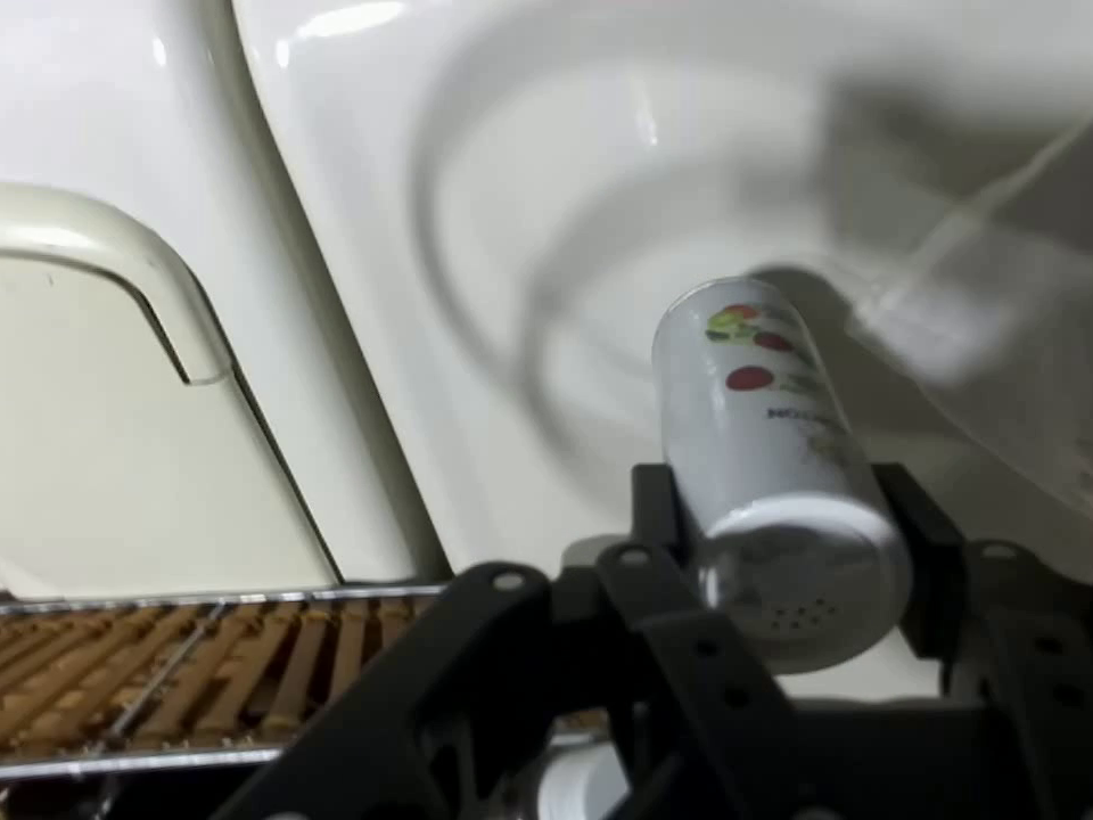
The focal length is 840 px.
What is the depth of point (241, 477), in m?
0.289
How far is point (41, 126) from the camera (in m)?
0.225
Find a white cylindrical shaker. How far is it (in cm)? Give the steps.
Location: (741, 398)
Edge pixels: (684, 512), (854, 438)
Apparent size = √((854 - 684)² + (512 - 438)²) = 185 px
Actual size ≈ 3.5 cm
Depth = focal length × actual size / apparent size = 840 × 3.5 / 185 = 15.9 cm
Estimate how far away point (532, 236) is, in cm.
25.1
